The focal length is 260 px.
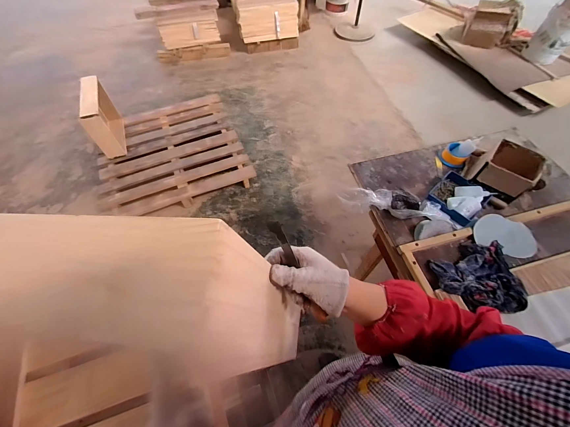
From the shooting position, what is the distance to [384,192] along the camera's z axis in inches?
32.63

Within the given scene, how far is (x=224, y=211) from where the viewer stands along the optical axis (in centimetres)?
168.1

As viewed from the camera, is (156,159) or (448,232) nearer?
(448,232)

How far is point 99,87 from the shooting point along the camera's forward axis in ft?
5.569

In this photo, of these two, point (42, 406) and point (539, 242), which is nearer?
point (42, 406)

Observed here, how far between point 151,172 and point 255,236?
0.868 meters

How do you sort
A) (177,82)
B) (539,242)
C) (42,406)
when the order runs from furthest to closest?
(177,82) > (539,242) > (42,406)

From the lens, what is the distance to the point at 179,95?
7.698 feet

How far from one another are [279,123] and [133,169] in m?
1.135

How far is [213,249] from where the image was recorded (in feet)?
0.650

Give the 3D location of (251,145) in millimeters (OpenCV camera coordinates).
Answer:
(-258, -524, 2012)

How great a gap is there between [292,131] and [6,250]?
199.4 centimetres

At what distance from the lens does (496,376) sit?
0.215m

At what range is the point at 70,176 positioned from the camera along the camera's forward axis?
189.8cm

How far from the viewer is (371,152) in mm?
2071

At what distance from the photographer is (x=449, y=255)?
746 mm

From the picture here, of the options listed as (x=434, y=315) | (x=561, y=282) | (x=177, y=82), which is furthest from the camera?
(x=177, y=82)

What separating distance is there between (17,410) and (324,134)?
2005mm

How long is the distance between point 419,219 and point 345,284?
0.597 metres

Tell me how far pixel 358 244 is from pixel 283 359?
4.239ft

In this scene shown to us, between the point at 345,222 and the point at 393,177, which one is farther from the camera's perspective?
the point at 345,222

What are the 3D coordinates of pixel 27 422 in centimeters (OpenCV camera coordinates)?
(-49.0, 39.9, 49.7)

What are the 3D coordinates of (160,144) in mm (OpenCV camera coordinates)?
(-904, -499, 1899)
